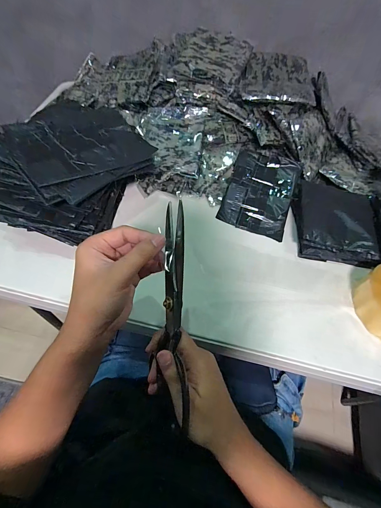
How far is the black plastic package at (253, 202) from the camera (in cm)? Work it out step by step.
Opposite edges: (272, 159), (247, 231)
Real size ≈ 15.3 cm
Size in pixels = √((272 − 247)² + (231 − 159)²) = 76 px
Focal length ≈ 270 px
Distance from the camera = focal length × real size / size in pixels = 270 × 15.3 / 76 = 54.4 cm
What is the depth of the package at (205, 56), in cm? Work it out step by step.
Opposite edges: (171, 42), (244, 68)
Real size ≈ 15.4 cm
Size in pixels = √((244 − 171)² + (68 − 42)²) = 77 px
Distance from the camera = focal length × real size / size in pixels = 270 × 15.4 / 77 = 54.0 cm
